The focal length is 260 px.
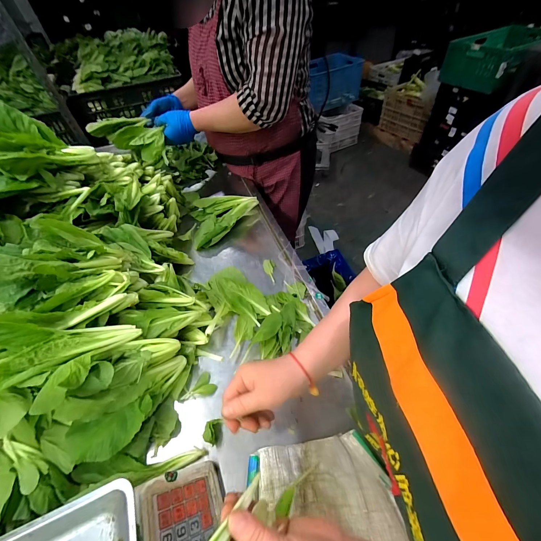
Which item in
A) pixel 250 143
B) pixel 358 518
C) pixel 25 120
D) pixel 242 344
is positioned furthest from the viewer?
pixel 250 143

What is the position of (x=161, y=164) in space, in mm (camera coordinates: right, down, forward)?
(-391, -379, 928)

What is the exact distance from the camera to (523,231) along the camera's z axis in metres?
0.170

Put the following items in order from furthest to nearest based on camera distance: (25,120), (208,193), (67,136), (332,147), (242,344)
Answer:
(332,147), (67,136), (208,193), (25,120), (242,344)

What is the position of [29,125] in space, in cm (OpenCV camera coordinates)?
(-50.8, -30.6, 54.9)

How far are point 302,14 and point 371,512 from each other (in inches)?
34.24

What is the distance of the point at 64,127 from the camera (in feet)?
3.562

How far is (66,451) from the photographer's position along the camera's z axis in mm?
356

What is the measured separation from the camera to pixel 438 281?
0.678ft

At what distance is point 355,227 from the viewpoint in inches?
72.92

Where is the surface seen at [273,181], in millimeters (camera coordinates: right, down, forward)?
(10, -287, 837)

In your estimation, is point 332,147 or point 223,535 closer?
point 223,535

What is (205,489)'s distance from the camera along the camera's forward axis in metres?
0.342

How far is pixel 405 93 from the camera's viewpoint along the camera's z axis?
83.82 inches

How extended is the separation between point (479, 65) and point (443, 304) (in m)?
1.986

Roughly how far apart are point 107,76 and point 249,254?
1.064 metres

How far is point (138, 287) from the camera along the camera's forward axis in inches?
19.50

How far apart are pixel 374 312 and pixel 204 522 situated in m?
0.330

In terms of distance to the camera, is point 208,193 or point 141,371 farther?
point 208,193

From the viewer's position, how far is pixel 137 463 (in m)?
0.375

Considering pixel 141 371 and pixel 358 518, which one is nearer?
pixel 358 518

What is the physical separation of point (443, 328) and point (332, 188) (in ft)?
7.392

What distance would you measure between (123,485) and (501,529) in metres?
0.334
